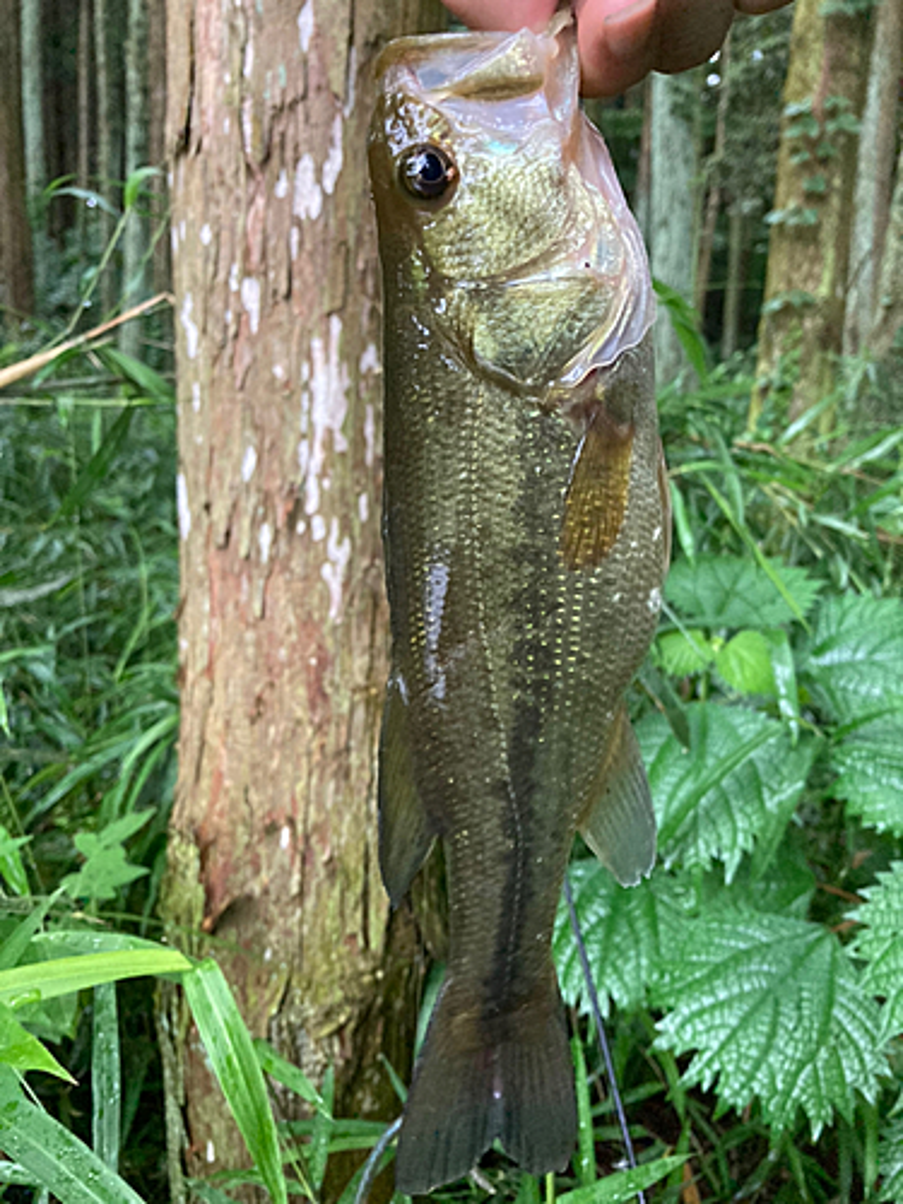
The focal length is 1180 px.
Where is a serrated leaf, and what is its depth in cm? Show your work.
Pixel: (771, 1017)
Edges: (680, 942), (870, 1099)
Apparent size = sqrt((870 - 680)^2 + (1099 - 942)^2) = 246 px
True size ≈ 9.0 cm
Distance = focal length * true size / apparent size = 1180 * 9.0 / 246 = 43.2 cm
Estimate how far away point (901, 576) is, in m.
0.578
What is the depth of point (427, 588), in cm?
31.1
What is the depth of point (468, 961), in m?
0.335
